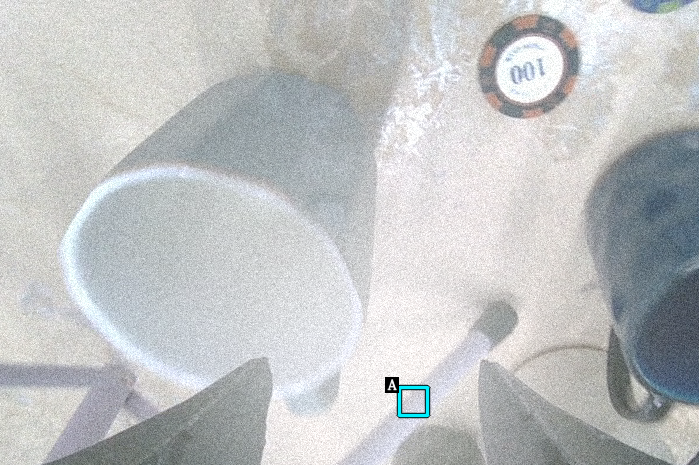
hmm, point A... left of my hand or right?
right
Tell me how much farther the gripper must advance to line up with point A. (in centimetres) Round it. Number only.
4
